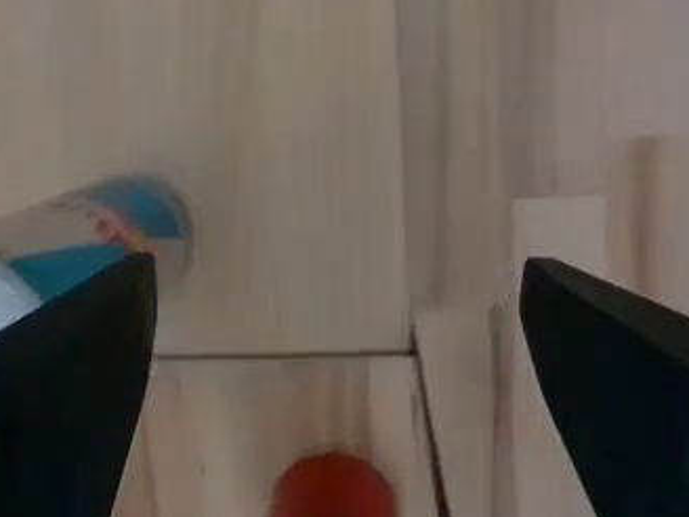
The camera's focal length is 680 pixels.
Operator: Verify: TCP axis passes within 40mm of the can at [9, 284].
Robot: No.
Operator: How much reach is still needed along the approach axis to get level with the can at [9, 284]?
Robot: Approx. 0.038m.
